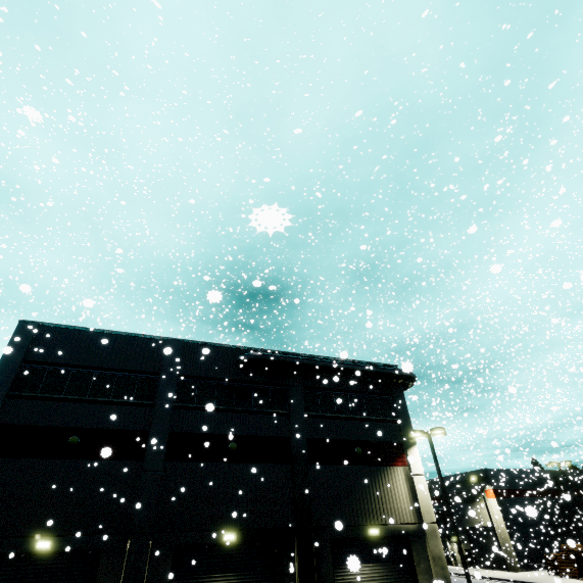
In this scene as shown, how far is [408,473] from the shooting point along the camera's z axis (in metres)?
20.8

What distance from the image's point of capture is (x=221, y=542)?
1536cm

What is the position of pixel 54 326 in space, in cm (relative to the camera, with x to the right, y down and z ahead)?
(-1383, 220, 1846)

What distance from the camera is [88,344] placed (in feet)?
60.9

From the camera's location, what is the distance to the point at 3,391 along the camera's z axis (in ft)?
51.4

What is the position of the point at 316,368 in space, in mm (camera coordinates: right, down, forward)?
(1554, 5280, 21529)

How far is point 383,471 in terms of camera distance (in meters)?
20.3

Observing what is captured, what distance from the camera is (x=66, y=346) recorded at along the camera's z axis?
18097 mm

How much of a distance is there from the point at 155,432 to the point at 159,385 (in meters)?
2.57

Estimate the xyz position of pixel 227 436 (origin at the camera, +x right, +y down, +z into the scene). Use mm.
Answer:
(-3722, 8453, 18271)

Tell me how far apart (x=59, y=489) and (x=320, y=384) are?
15123 mm

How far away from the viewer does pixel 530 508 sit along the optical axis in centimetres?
533

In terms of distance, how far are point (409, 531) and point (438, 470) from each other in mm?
3983

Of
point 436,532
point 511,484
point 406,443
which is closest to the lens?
point 436,532

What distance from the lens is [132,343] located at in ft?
63.9

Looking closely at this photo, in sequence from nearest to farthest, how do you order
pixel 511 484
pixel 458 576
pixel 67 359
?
pixel 67 359, pixel 458 576, pixel 511 484

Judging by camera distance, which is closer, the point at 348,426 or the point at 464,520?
the point at 348,426

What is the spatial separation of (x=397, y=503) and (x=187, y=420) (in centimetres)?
1346

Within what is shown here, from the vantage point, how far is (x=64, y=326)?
18.5m

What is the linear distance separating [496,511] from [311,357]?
3931 centimetres

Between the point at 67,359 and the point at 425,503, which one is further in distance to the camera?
the point at 425,503

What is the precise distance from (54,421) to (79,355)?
11.8 feet
